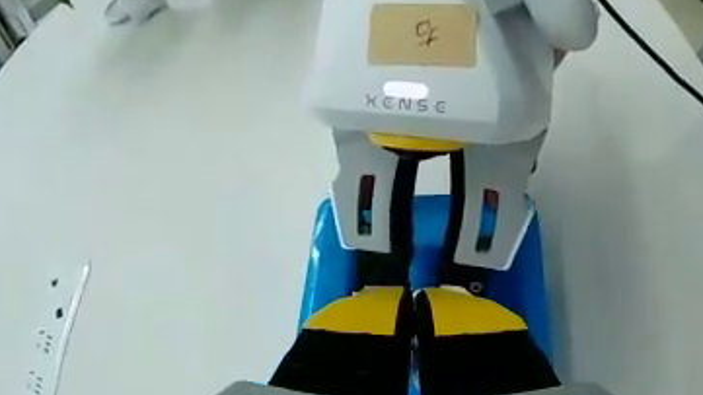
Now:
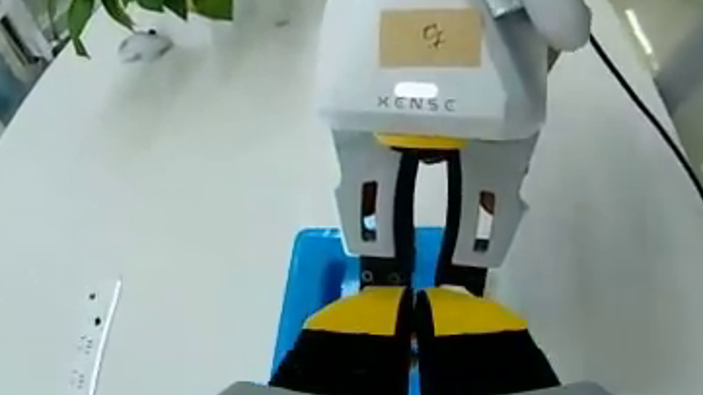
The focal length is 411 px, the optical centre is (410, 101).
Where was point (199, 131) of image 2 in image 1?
[192, 93]
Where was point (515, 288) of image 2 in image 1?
[585, 270]
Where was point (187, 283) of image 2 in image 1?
[171, 268]
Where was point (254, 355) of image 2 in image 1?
[257, 361]
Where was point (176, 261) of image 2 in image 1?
[157, 241]
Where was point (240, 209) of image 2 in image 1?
[239, 179]
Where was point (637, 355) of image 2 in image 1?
out of view
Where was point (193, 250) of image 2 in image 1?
[179, 228]
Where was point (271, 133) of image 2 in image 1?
[278, 94]
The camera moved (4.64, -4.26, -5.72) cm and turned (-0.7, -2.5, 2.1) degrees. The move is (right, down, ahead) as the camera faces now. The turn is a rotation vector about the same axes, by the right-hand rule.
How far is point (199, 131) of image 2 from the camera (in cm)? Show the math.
In image 1: (192, 93)
Lens distortion: too large to triangulate
Estimated depth ≈ 46.5 cm
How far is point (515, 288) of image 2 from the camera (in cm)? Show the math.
In image 1: (585, 270)
Lens distortion: too large to triangulate
Estimated depth ≈ 28.5 cm
